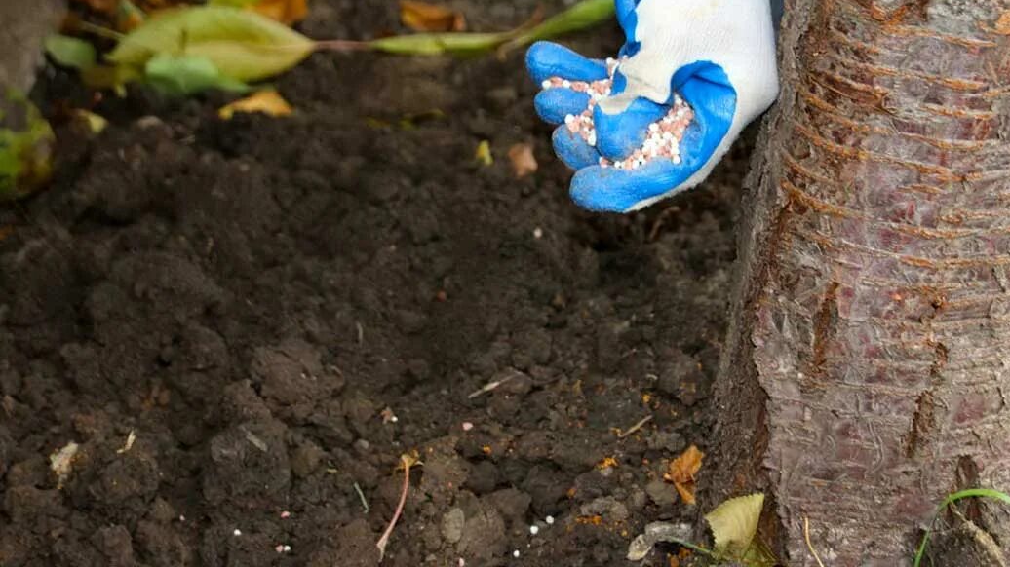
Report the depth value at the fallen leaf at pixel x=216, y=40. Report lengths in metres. 1.460
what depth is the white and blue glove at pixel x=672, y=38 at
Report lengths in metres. 1.039
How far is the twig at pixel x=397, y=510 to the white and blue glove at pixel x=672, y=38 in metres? 0.280
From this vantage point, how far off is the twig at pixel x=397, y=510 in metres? 1.113
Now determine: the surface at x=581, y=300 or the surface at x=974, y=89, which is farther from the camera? surface at x=581, y=300
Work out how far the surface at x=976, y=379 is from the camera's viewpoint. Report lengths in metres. 0.994
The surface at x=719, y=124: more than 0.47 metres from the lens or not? Yes.
